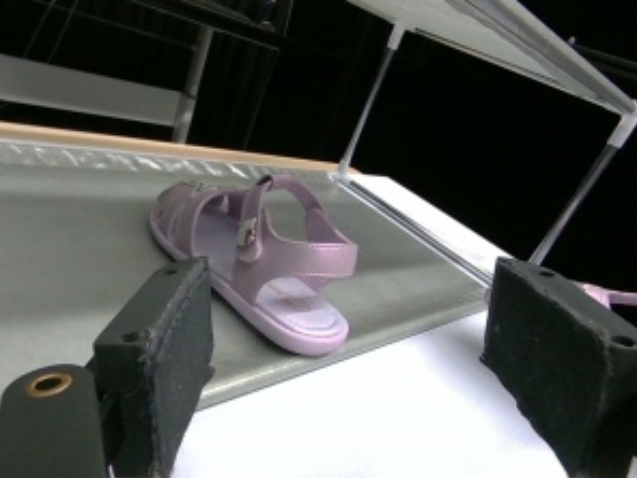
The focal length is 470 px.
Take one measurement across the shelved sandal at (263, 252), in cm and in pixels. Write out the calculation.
Actual size ≈ 8.3 cm
Opposite edges: (225, 298), (313, 195)
Size in pixels = √((313 - 225)² + (298 - 195)²) = 135 px
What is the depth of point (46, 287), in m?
0.235
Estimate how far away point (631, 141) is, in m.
1.138
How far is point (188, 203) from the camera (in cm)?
29.5
